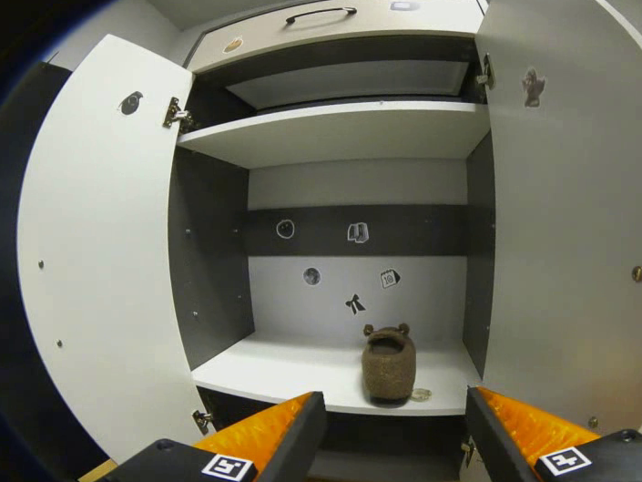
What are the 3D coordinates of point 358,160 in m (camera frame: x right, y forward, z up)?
(0.078, 0.638, 0.207)

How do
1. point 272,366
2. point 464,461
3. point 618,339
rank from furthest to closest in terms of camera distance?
point 272,366 → point 464,461 → point 618,339

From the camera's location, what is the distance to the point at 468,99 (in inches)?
16.96

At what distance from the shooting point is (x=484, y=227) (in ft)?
1.330

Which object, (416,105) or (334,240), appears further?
(334,240)

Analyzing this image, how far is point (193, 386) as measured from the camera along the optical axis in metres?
0.414

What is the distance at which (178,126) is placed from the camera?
1.351 ft

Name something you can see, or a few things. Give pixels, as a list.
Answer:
- dark handle [320,15]

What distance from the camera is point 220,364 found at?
479 mm

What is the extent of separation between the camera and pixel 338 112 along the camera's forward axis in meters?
0.354

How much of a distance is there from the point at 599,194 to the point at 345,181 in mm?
564

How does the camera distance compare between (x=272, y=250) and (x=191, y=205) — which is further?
(x=272, y=250)

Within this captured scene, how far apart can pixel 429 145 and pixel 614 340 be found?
467 mm

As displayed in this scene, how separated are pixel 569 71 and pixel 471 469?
0.520 meters

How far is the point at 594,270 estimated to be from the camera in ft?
0.351

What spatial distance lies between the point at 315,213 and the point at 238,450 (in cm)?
60.5

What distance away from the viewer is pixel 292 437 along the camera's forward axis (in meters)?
0.091

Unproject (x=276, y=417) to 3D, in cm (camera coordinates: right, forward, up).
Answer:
(-2.5, 10.9, -8.8)
